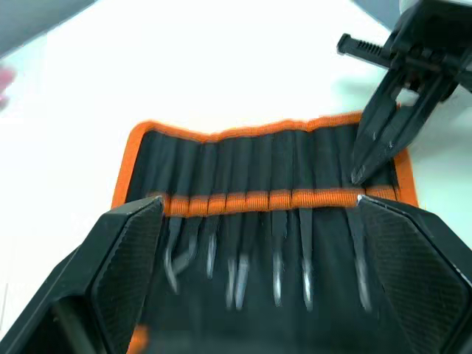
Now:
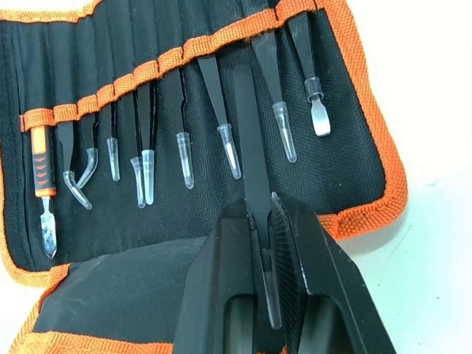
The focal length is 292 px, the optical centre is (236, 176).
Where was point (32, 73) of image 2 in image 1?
[161, 171]
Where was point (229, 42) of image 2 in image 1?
[328, 201]
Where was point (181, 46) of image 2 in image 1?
[290, 192]
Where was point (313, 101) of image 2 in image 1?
hidden
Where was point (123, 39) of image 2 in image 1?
[242, 171]
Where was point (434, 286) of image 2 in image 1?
out of view
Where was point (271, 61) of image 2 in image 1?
[360, 227]
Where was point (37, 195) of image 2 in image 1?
hidden
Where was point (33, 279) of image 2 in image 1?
hidden
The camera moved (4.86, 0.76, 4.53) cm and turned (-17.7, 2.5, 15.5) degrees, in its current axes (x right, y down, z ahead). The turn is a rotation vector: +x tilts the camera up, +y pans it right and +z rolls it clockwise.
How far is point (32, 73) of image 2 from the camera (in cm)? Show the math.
In image 1: (161, 171)
Lens distortion: small
Without the rotation = (161, 171) rotated by (17.7, -2.5, -15.5) degrees = (133, 102)
Shift in x = 133 − 32 = 101 px
Pixels from centre = 133 − 236 = -103 px
Depth = (focal length × move right − pixels from centre × move ahead) / shift = (292 × 4.86 − (-103) × 4.53) / 101 = (1419.12 − (-466.59)) / 101 = 1885.71 / 101 = 18.7 cm
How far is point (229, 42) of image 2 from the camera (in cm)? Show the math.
In image 1: (328, 201)
Lens distortion: small
Without the rotation = (328, 201) rotated by (17.7, -2.5, -15.5) degrees = (308, 86)
Shift in x = 308 − 229 = 79 px
Pixels from centre = 308 − 236 = 72 px
Depth = (focal length × move right − pixels from centre × move ahead) / shift = (292 × 4.86 − 72 × 4.53) / 79 = (1419.12 − 326.16) / 79 = 1092.96 / 79 = 13.8 cm
